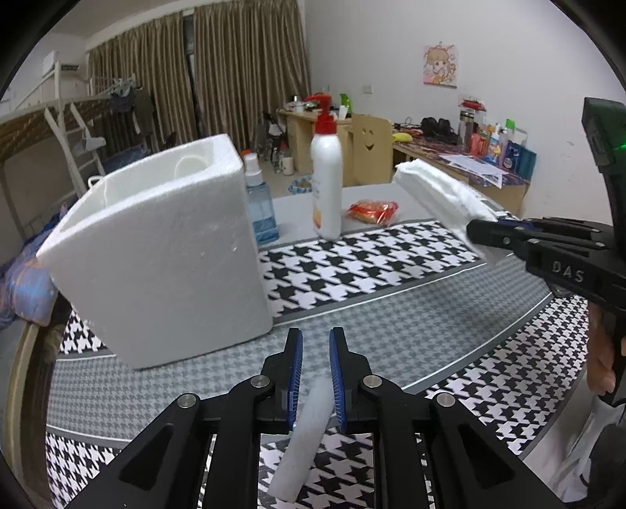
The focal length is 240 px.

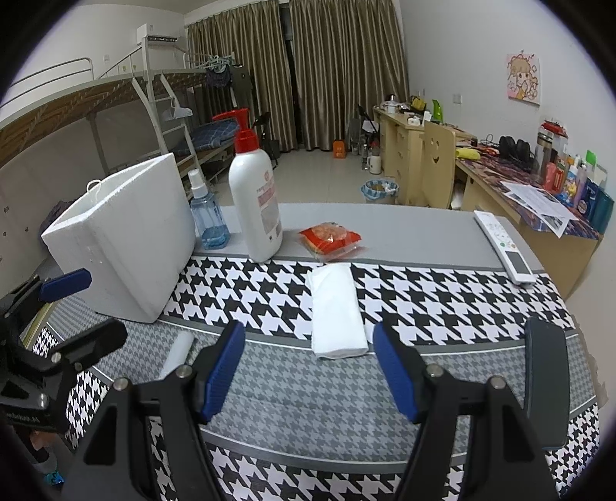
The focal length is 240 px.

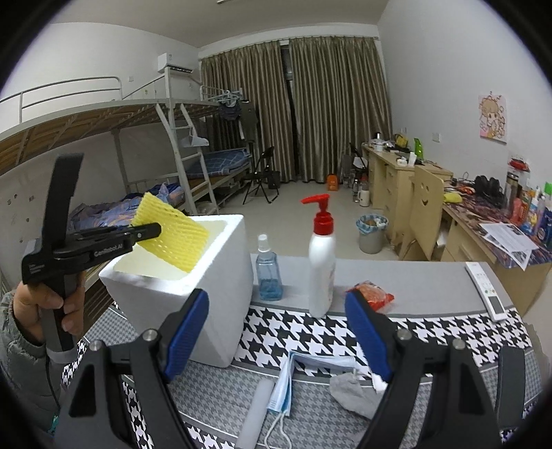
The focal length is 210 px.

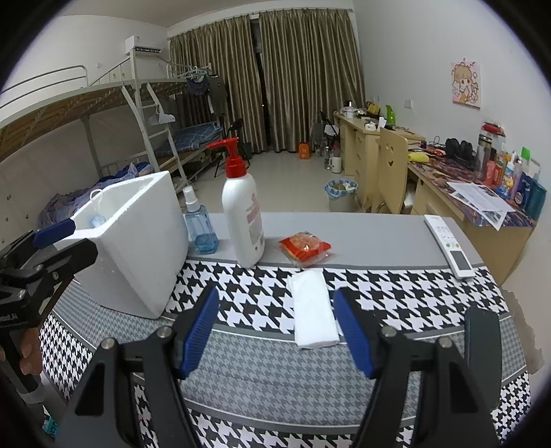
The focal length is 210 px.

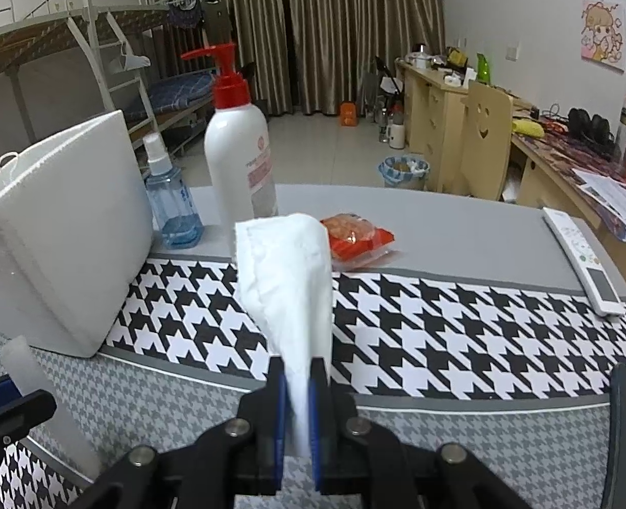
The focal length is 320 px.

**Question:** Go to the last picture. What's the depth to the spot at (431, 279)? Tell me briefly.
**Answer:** From the lens, the spot at (431, 279) is about 27.1cm away.

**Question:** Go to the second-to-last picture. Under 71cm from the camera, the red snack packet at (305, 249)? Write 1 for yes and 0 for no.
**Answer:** 1

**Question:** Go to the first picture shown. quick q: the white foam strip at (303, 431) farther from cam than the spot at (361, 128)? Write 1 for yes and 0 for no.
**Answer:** 0

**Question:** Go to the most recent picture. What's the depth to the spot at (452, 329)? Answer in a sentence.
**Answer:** The estimated depth of the spot at (452, 329) from the camera is 22.6cm.

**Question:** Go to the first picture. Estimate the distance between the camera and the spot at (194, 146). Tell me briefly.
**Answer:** The spot at (194, 146) sits 22.4cm from the camera.

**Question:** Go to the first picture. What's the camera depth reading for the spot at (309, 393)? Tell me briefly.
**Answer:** The spot at (309, 393) lies at roughly 18.4cm from the camera.

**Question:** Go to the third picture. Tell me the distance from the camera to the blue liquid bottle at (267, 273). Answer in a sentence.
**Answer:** The range from the camera to the blue liquid bottle at (267, 273) is 35.2cm.

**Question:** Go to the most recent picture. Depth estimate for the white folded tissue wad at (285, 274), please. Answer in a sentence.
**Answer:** The camera is separated from the white folded tissue wad at (285, 274) by 12.4cm.

